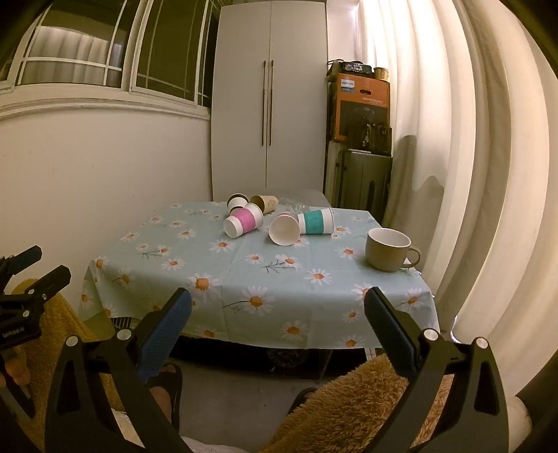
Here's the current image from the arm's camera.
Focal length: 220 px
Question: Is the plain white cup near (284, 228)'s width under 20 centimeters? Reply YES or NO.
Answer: YES

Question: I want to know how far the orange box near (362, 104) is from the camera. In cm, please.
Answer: Somewhere near 125 centimeters.

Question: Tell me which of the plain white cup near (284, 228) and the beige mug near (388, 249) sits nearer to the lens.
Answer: The beige mug is closest.

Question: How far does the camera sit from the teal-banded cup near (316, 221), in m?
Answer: Somewhere near 0.54 meters.

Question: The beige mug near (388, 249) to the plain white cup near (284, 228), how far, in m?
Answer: It comes to 0.24 meters.

